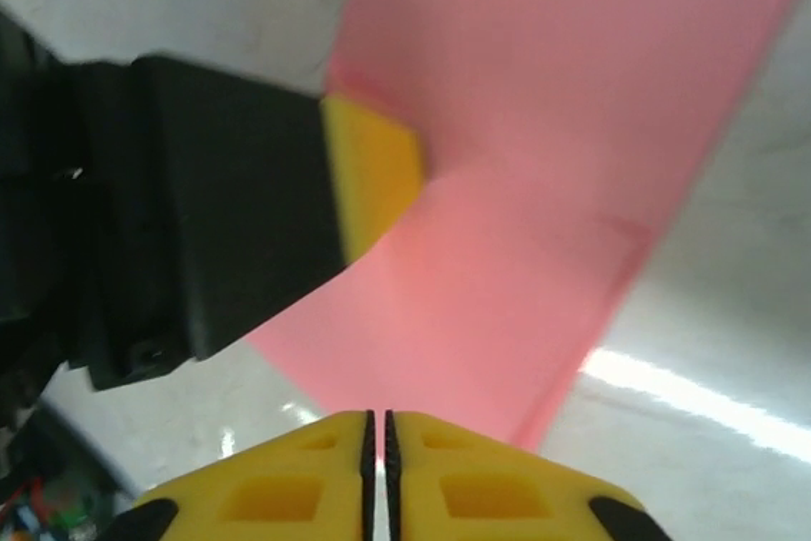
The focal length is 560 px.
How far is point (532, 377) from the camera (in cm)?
14.0
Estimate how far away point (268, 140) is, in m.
0.11
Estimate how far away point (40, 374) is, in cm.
9.5
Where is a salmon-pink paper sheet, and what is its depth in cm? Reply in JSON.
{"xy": [569, 35], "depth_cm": 12.1}
